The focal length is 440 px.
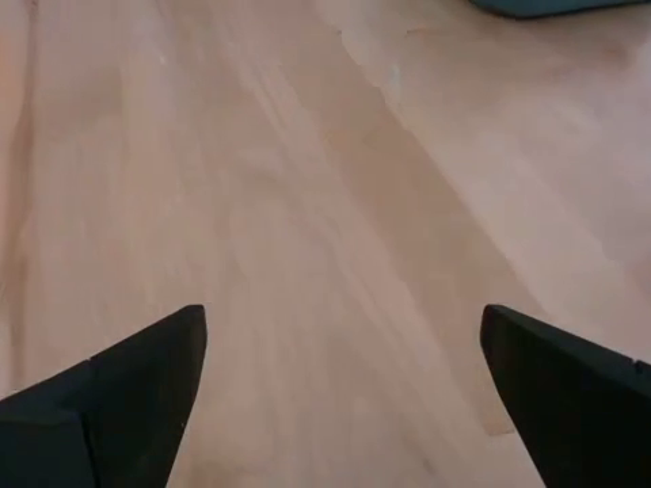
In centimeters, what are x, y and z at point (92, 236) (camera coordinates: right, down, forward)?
(-9.6, -0.3, 17.6)

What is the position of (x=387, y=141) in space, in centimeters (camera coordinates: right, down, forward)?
(3.2, -5.3, 23.1)

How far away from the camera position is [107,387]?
63 millimetres

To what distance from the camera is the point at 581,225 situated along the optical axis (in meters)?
0.21

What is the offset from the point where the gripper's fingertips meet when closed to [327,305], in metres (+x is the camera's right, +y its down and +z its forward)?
(-0.003, 0.004, 0.057)

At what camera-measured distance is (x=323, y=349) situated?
0.16 meters

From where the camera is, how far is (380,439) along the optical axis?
5.46 inches

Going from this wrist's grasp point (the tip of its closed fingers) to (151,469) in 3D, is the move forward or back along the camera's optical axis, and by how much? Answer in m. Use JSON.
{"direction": "back", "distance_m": 0.034}

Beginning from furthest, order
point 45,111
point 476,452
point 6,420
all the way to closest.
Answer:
1. point 45,111
2. point 476,452
3. point 6,420

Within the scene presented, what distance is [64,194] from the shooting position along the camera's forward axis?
188mm

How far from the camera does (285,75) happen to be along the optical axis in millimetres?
261

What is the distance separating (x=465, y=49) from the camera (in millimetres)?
298

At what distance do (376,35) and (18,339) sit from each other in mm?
273

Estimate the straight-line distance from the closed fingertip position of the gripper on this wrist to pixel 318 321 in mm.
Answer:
54

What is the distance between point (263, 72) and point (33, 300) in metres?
0.18

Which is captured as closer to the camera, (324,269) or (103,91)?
(324,269)

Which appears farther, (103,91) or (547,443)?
(103,91)

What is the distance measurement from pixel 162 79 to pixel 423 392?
8.55 inches

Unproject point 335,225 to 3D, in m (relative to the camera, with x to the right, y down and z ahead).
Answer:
(0.004, -0.008, 0.192)

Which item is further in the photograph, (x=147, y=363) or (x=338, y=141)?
(x=338, y=141)

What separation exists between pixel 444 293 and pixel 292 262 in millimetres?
61

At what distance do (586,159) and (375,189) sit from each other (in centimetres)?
11.8

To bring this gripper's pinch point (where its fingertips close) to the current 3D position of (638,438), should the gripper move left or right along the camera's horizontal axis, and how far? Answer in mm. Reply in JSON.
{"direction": "right", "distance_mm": 41}

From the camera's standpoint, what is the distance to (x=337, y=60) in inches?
10.88

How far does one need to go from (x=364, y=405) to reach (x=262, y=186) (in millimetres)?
107

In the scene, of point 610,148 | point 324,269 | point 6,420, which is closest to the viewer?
point 6,420

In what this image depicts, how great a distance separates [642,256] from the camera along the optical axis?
0.20m
